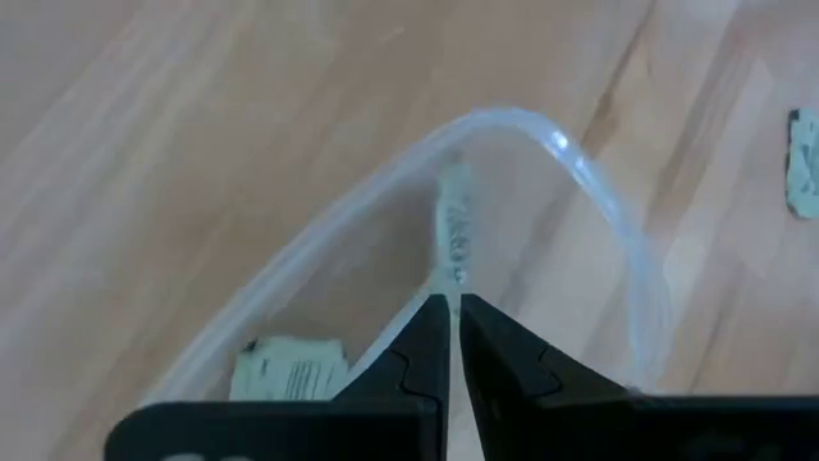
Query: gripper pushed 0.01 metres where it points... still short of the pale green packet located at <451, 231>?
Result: yes
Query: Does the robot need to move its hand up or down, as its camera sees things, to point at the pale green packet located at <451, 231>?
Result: up
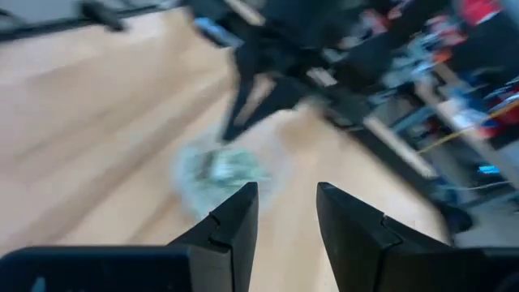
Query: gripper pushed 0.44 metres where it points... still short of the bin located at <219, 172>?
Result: no
